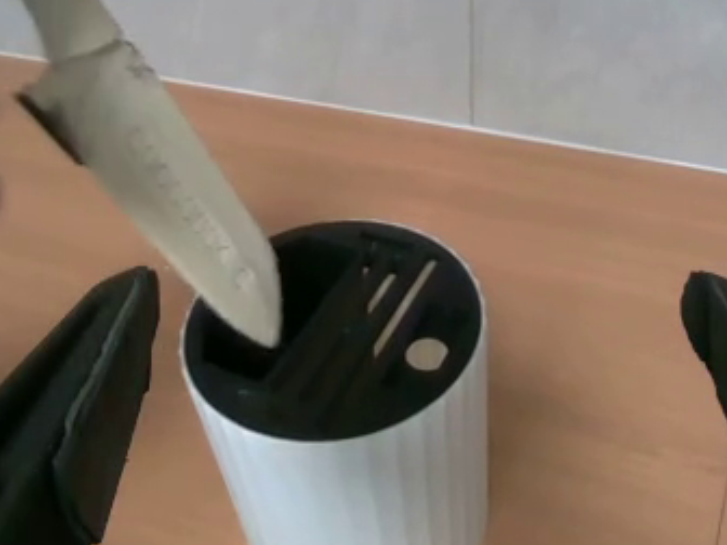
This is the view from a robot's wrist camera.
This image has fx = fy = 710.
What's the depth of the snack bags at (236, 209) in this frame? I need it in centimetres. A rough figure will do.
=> I'd need a view that shows the snack bags, and this one doesn't.
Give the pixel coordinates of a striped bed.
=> I can't find the striped bed in this picture.
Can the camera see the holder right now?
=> yes
